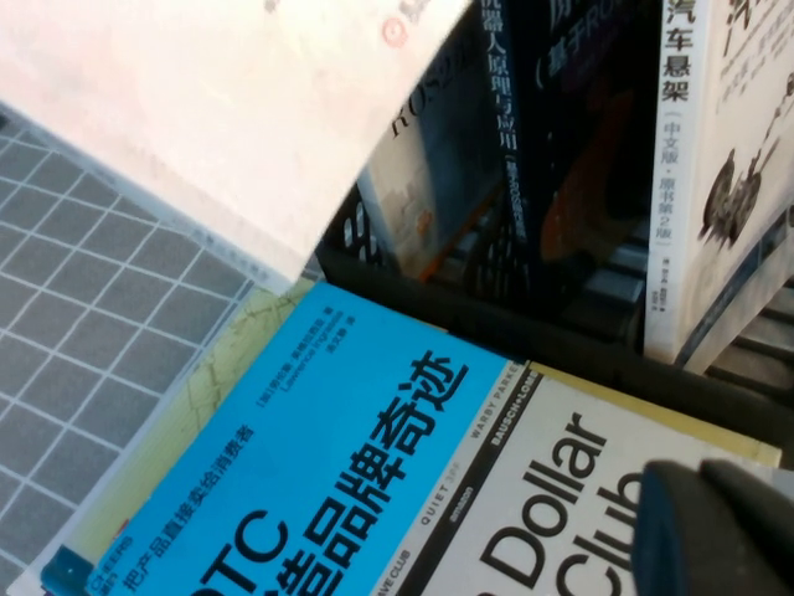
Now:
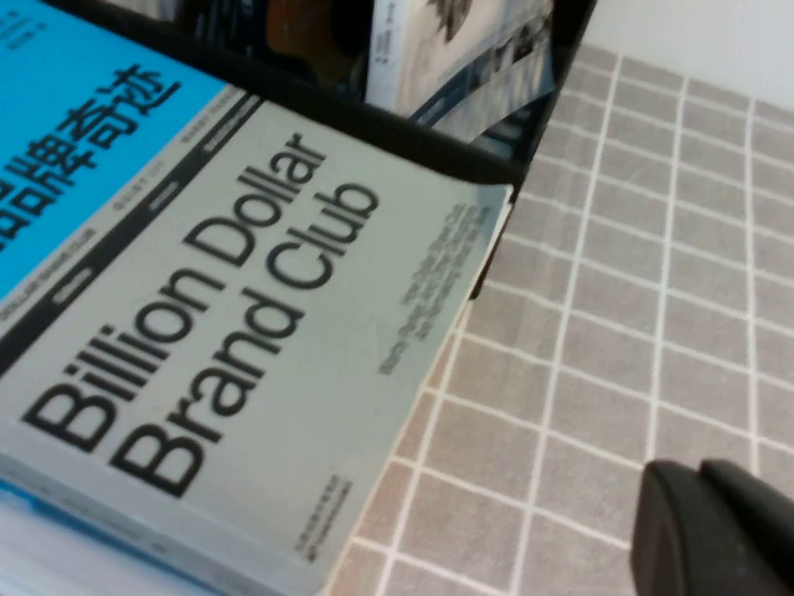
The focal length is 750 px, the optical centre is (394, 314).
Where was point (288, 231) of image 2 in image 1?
[575, 540]
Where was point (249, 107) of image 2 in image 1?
[530, 386]
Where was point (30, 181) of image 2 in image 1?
[355, 499]
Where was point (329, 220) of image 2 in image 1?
[614, 523]
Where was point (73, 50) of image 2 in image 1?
[376, 343]
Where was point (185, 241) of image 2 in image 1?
[482, 558]
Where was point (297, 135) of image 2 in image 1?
[576, 416]
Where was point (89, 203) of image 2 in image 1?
[402, 519]
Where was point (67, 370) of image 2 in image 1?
out of view
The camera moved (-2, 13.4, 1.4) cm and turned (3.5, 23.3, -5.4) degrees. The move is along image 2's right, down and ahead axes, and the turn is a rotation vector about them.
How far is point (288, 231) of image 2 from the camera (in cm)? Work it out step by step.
In image 1: (575, 540)
Lens distortion: small
Without the rotation = (575, 540) rotated by (-3.5, -23.3, 5.4) degrees = (242, 591)
Shift in y = 591 - 231 = 360 px
Pixels from centre = 591 - 314 = 277 px
Depth = (focal length · move down - pixels from centre · move ahead) / shift = (750 · 13.4 - 277 · 1.4) / 360 = (10050 - 387.8) / 360 = 9662.2 / 360 = 26.8 cm
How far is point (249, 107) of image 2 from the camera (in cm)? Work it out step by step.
In image 1: (530, 386)
Lens distortion: small
Without the rotation = (530, 386) rotated by (-3.5, -23.3, 5.4) degrees = (211, 432)
Shift in y = 432 - 107 = 325 px
Pixels from centre = 432 - 314 = 118 px
Depth = (focal length · move down - pixels from centre · move ahead) / shift = (750 · 13.4 - 118 · 1.4) / 325 = (10050 - 165.2) / 325 = 9884.8 / 325 = 30.4 cm
